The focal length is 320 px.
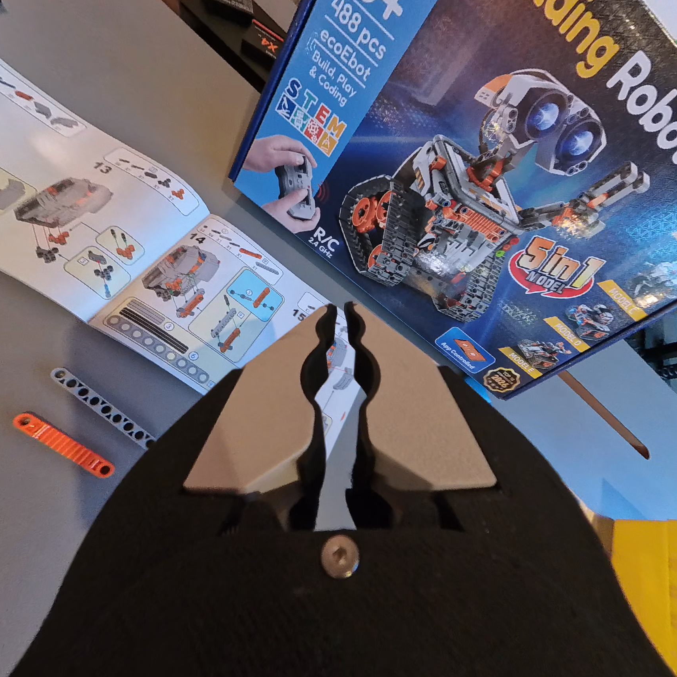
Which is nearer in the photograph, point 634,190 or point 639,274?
point 634,190

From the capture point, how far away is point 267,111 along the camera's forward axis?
0.731ft

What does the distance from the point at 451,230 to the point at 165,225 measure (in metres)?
0.21

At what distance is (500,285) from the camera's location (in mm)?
246

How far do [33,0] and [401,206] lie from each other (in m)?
0.34

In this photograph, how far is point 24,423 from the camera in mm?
181

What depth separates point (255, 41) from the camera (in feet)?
1.12

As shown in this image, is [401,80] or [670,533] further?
[670,533]

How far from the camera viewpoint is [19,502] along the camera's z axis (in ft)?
0.56

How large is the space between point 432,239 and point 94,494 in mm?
271

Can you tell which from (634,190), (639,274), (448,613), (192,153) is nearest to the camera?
(448,613)

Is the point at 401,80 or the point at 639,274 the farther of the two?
the point at 639,274

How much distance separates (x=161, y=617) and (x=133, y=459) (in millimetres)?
183

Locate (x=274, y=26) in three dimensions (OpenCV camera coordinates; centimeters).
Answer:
(-7.5, -37.6, 37.9)

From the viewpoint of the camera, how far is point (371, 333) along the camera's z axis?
0.11 metres

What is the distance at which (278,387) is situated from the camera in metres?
0.09

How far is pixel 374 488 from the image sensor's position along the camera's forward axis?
3.09 inches

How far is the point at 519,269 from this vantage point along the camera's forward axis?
0.23 meters

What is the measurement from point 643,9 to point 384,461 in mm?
255

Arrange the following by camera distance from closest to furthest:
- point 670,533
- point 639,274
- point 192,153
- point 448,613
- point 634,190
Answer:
point 448,613 → point 634,190 → point 639,274 → point 192,153 → point 670,533

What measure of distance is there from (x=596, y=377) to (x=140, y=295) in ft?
1.80

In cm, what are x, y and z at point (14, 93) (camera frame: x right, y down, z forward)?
(-23.1, -17.6, 23.1)

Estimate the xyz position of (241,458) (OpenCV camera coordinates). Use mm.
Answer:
(-21, 26, 71)
